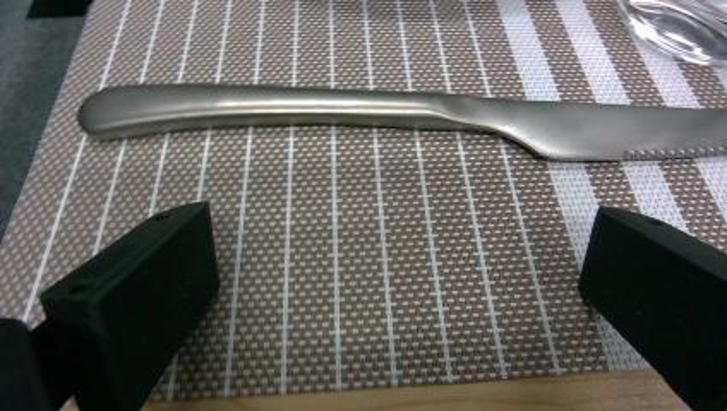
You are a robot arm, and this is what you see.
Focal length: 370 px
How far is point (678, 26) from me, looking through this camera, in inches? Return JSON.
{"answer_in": 5.3}
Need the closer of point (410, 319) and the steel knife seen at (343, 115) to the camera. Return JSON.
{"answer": "point (410, 319)"}
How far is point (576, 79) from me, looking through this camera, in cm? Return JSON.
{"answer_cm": 12.4}
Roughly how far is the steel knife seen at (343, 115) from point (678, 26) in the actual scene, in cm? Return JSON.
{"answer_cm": 12.9}
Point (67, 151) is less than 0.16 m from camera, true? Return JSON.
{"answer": true}
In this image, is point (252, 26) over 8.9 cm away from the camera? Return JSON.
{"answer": true}
